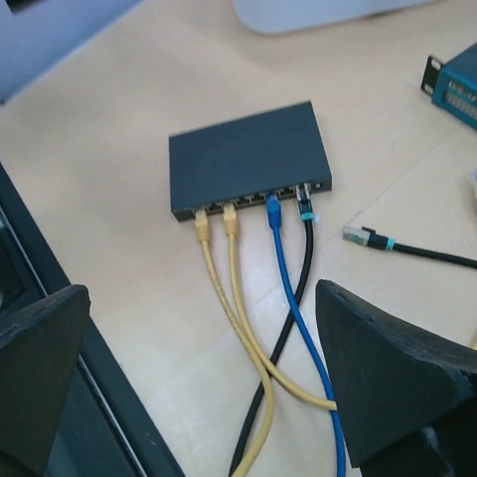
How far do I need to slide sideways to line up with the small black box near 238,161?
3.0 centimeters to the right
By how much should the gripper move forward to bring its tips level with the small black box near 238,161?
23.3 centimeters
